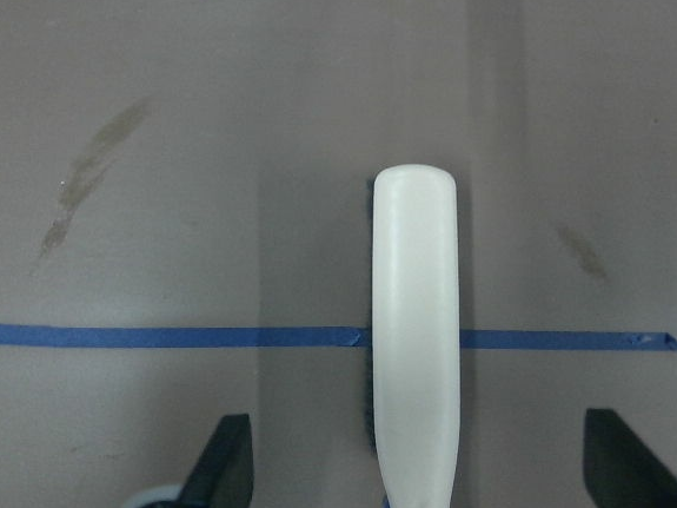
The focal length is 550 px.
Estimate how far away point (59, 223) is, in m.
0.28
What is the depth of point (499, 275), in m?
0.30
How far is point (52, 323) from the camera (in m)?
0.28
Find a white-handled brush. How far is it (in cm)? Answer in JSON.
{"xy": [413, 292], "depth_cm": 23.8}
